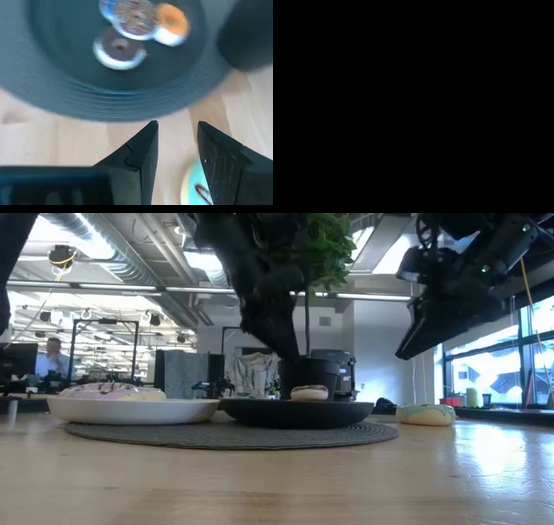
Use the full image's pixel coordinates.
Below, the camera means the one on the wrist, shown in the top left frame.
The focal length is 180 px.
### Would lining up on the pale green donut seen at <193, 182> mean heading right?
yes

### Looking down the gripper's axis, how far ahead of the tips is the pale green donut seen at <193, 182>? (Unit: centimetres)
3.7 centimetres

